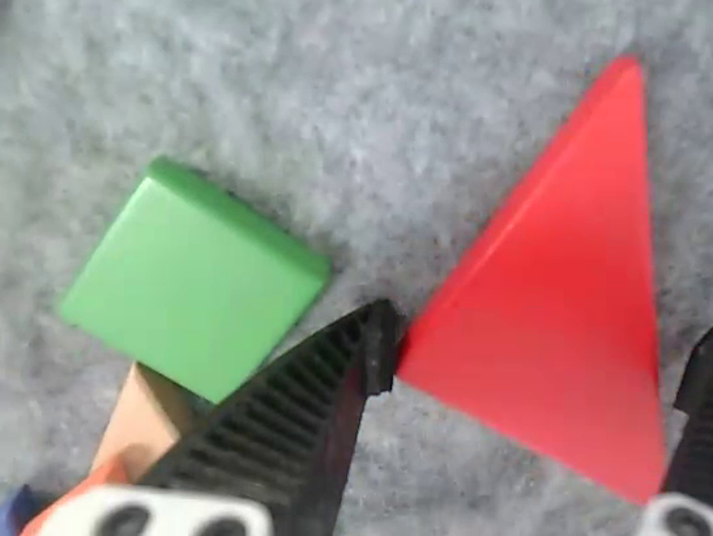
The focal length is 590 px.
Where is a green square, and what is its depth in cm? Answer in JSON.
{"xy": [195, 276], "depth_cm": 10.4}
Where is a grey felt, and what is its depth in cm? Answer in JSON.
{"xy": [392, 39], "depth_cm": 9.5}
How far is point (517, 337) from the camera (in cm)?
10.9
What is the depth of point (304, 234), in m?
0.108
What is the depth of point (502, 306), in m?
0.106
